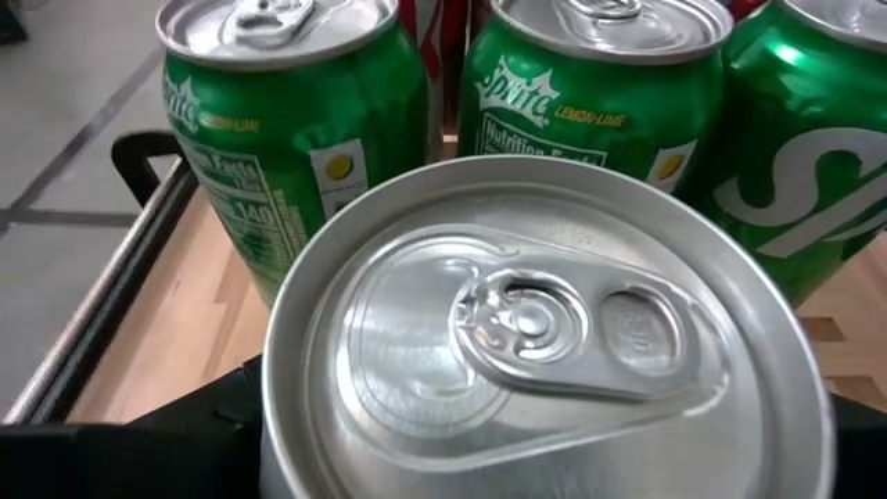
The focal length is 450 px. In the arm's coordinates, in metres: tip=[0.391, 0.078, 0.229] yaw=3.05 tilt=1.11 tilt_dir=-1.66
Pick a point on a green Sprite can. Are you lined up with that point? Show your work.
Green Sprite can: at (297, 85)
Going straight down, the gripper lands at: (487, 331)
Offset right in the image ≈ -0.040 m
Offset up in the image ≈ 0.029 m
Image right, in the arm's axes = (cos(yaw), sin(yaw)) = (cos(3.05), sin(3.05)) = (-0.996, 0.091)
Image up, in the arm's axes = (-sin(yaw), cos(yaw)) = (-0.091, -0.996)
Move = offset right × image right + offset up × image up = -0.040 × (-0.996, 0.091) + 0.029 × (-0.091, -0.996) = (0.037, -0.033) m
New position = tip + move = (0.391, 0.078) + (0.037, -0.033) = (0.428, 0.045) m
Distance to move = √(0.037² + (-0.033)²) = 0.050 m
Lined up (within 0.02 m)? 0.050 ≥ 0.02, so no
